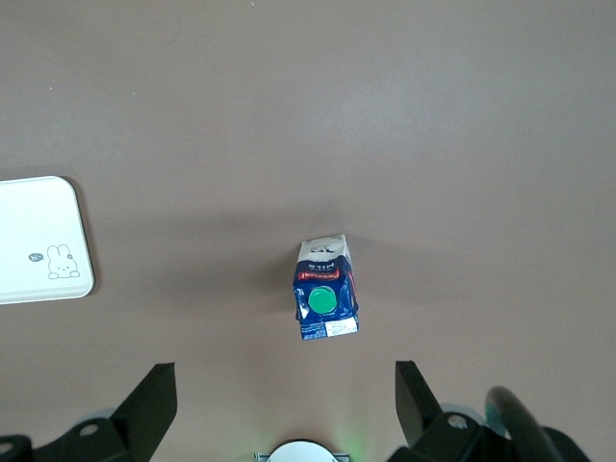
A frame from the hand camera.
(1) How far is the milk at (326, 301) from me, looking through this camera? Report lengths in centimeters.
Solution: 44.3 centimeters, roughly.
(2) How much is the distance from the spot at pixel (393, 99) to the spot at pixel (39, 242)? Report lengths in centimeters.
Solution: Looks like 65.7 centimeters.
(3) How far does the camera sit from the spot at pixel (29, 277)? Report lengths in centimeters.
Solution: Depth: 67.2 centimeters.
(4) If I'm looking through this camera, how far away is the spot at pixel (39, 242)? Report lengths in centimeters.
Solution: About 65.7 centimeters from the camera.
